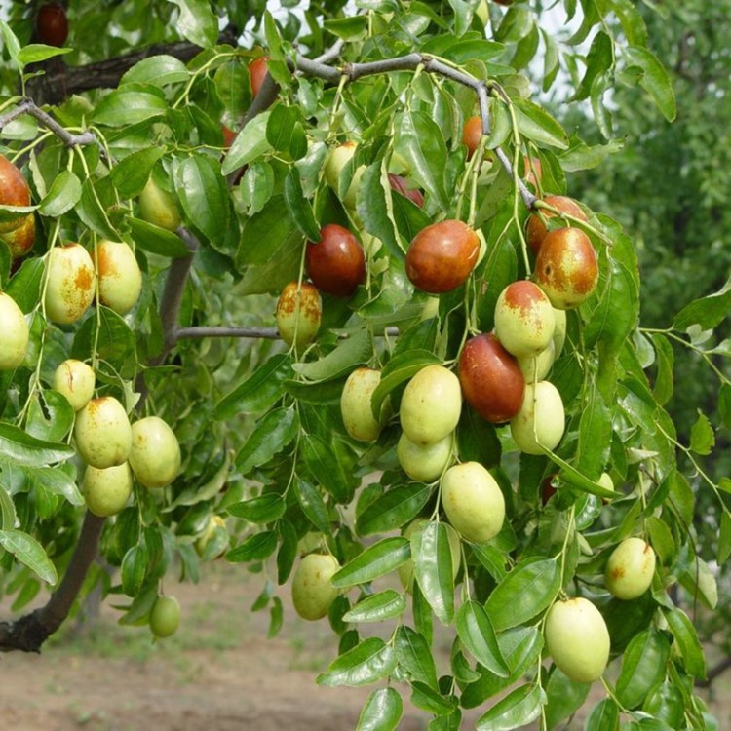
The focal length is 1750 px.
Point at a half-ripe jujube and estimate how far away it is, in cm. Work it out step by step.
Location: (442, 256)
Edges: (413, 285), (470, 228)
Span in the image = √((470 - 413)² + (285 - 228)²) = 81 px
Real span ≈ 3.0 cm
Distance from the camera = focal length · real span / span in the image = 1750 · 3.0 / 81 = 64.8 cm
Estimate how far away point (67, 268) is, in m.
0.706
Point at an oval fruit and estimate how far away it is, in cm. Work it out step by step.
Location: (577, 639)
Edges: (565, 599), (591, 681)
Span in the image = √((591 - 565)² + (681 - 599)²) = 86 px
Real span ≈ 3.5 cm
Distance from the camera = focal length · real span / span in the image = 1750 · 3.5 / 86 = 71.2 cm
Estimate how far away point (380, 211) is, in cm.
70.8
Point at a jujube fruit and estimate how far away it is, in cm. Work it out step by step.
Location: (490, 379)
Edges: (476, 336), (506, 420)
Span in the image = √((506 - 476)² + (420 - 336)²) = 89 px
Real span ≈ 3.3 cm
Distance from the camera = focal length · real span / span in the image = 1750 · 3.3 / 89 = 64.9 cm
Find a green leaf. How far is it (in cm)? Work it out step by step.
Location: (435, 569)
Edges: (427, 523), (444, 624)
Span in the image = √((444 - 427)² + (624 - 523)²) = 102 px
Real span ≈ 3.9 cm
Distance from the camera = focal length · real span / span in the image = 1750 · 3.9 / 102 = 66.9 cm
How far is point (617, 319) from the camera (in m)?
0.663
